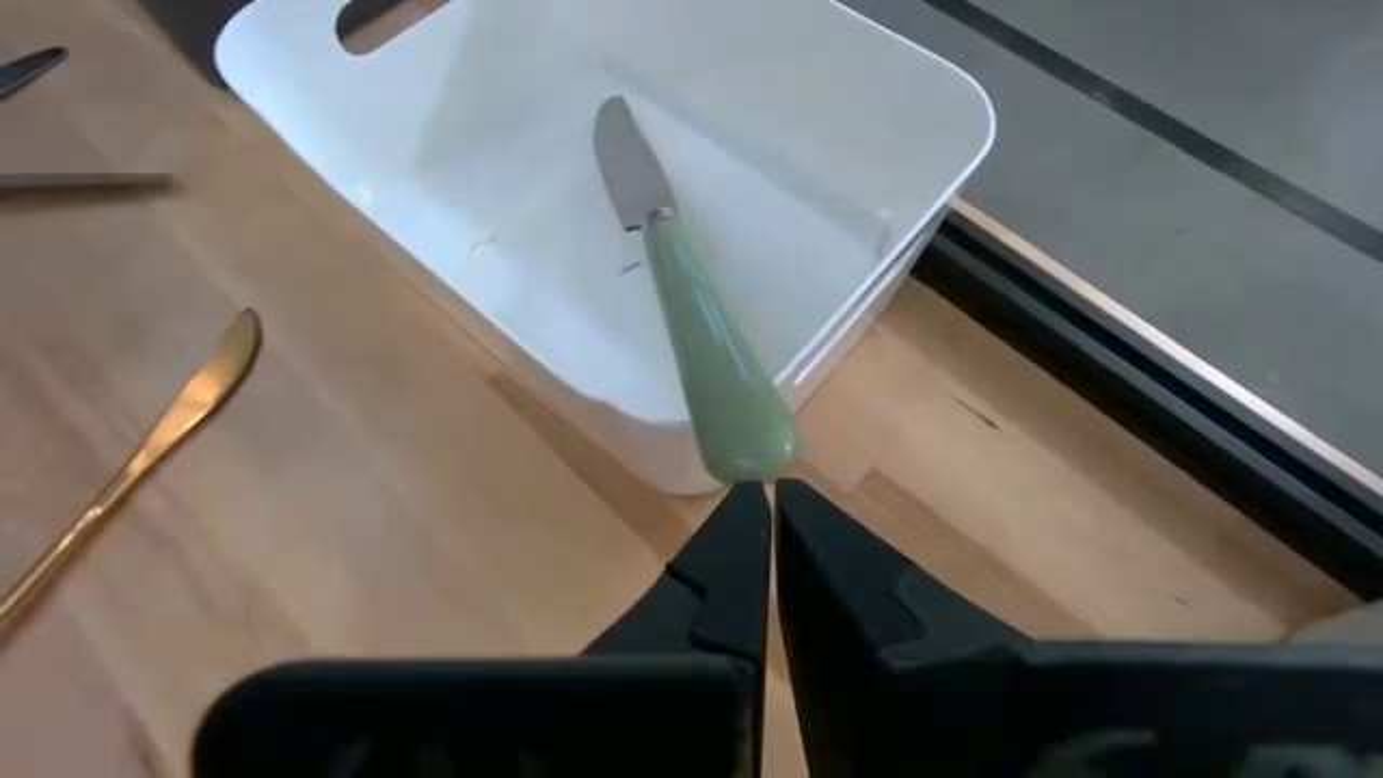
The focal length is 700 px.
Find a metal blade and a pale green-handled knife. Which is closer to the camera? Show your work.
Metal blade: pixel (632, 171), depth ≈ 25.2 cm
Pale green-handled knife: pixel (742, 418), depth ≈ 13.9 cm
Comparison: 13.9 < 25.2
Closer: pale green-handled knife
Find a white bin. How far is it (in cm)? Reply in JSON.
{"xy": [817, 128], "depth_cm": 24.2}
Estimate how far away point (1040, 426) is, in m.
0.240
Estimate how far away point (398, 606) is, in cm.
21.2
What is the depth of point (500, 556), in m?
0.219
